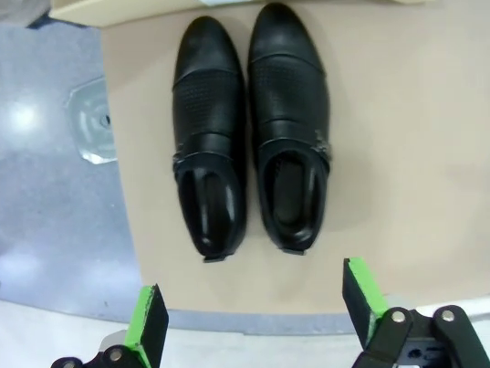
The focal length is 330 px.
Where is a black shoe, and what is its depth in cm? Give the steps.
Location: (209, 84)
Endpoints: (176, 139), (244, 138)
Apparent size = √((244 - 176)² + (139 - 138)²) = 68 px
True size ≈ 7.4 cm
Distance = focal length · true size / apparent size = 330 · 7.4 / 68 = 35.9 cm
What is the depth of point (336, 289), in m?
0.441
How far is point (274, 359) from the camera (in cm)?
165.9
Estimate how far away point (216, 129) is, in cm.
32.7
